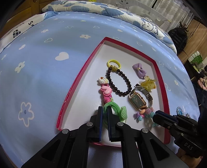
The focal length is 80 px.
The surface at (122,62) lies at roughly 9 inches from the camera.
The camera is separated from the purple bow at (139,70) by 8 inches.
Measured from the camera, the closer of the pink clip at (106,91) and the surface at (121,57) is the pink clip at (106,91).
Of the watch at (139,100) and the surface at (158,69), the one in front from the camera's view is the watch at (139,100).
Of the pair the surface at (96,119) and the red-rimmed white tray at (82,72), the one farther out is the red-rimmed white tray at (82,72).
